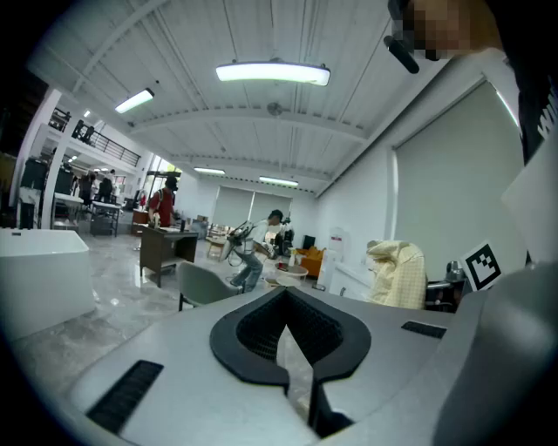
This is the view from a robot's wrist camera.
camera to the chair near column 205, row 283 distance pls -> About 0.68 m.
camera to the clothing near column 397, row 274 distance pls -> About 0.20 m.
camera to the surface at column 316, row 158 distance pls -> About 3.05 m.
